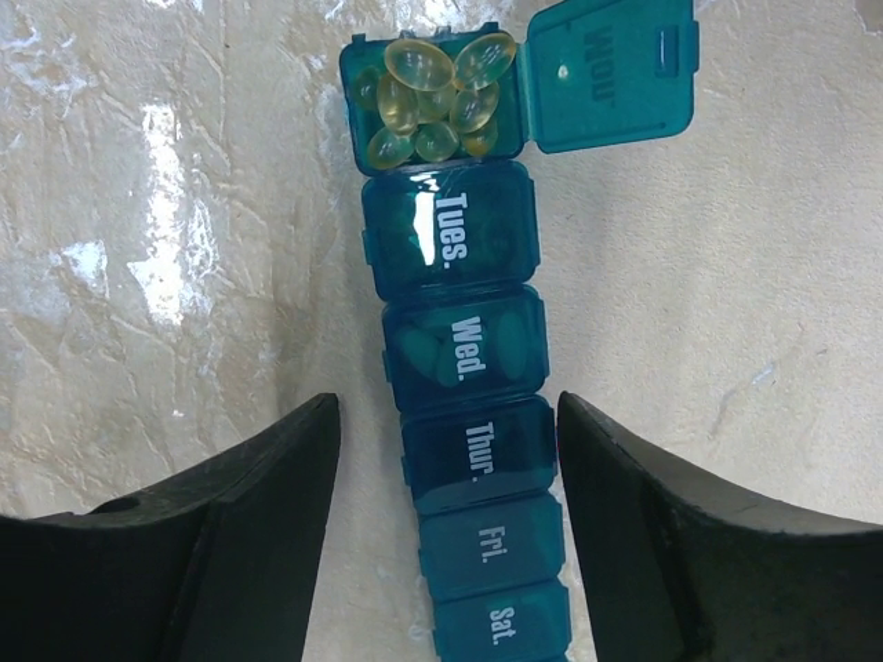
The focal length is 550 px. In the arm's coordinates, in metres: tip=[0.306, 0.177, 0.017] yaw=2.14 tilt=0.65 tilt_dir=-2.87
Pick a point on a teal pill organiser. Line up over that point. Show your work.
Teal pill organiser: pixel (449, 228)
Spot straight below the gripper: (447, 404)
Gap right in the picture ≈ -0.003 m
Gap up in the picture ≈ 0.048 m
Picture right, in the arm's axes = (cos(yaw), sin(yaw)) = (cos(2.14), sin(2.14)) = (-0.539, 0.842)
Picture up, in the arm's axes = (-sin(yaw), cos(yaw)) = (-0.842, -0.539)
Move = gap right × picture right + gap up × picture up = -0.003 × (-0.539, 0.842) + 0.048 × (-0.842, -0.539) = (-0.039, -0.028) m
New position = tip + move = (0.306, 0.177) + (-0.039, -0.028) = (0.267, 0.149) m
Distance to move = √((-0.039)² + (-0.028)²) = 0.048 m
Lined up already (within 0.02 m)? 0.048 ≥ 0.02, so no
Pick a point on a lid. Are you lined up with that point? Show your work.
Lid: pixel (609, 68)
Spot straight below the gripper: (447, 404)
Gap right in the picture ≈ 0.024 m
Gap up in the picture ≈ 0.078 m
Picture right, in the arm's axes = (cos(yaw), sin(yaw)) = (cos(2.14), sin(2.14)) = (-0.539, 0.842)
Picture up, in the arm's axes = (-sin(yaw), cos(yaw)) = (-0.842, -0.539)
Move = gap right × picture right + gap up × picture up = 0.024 × (-0.539, 0.842) + 0.078 × (-0.842, -0.539) = (-0.079, -0.022) m
New position = tip + move = (0.306, 0.177) + (-0.079, -0.022) = (0.227, 0.155) m
Distance to move = √((-0.079)² + (-0.022)²) = 0.082 m
Lined up (within 0.02 m)? 0.082 ≥ 0.02, so no
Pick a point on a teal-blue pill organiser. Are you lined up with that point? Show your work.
Teal-blue pill organiser: pixel (504, 545)
Spot straight below the gripper: (447, 404)
Gap right in the picture ≈ 0.013 m
Gap up in the picture ≈ -0.037 m
Picture right, in the arm's axes = (cos(yaw), sin(yaw)) = (cos(2.14), sin(2.14)) = (-0.539, 0.842)
Picture up, in the arm's axes = (-sin(yaw), cos(yaw)) = (-0.842, -0.539)
Move = gap right × picture right + gap up × picture up = 0.013 × (-0.539, 0.842) + (-0.037) × (-0.842, -0.539) = (0.024, 0.031) m
New position = tip + move = (0.306, 0.177) + (0.024, 0.031) = (0.330, 0.208) m
Distance to move = √(0.024² + 0.031²) = 0.039 m
Lined up (within 0.02 m)? 0.039 ≥ 0.02, so no
